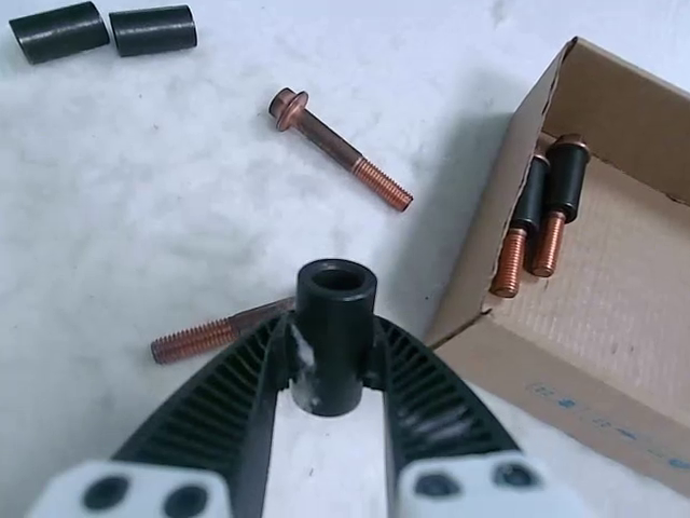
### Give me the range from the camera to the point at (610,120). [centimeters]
23.5 cm

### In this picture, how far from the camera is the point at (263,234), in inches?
7.8 in

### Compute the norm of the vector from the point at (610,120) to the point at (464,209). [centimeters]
8.5 cm

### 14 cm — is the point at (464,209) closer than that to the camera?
no

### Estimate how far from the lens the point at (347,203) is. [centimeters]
21.4 cm

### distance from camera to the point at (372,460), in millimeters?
171 mm

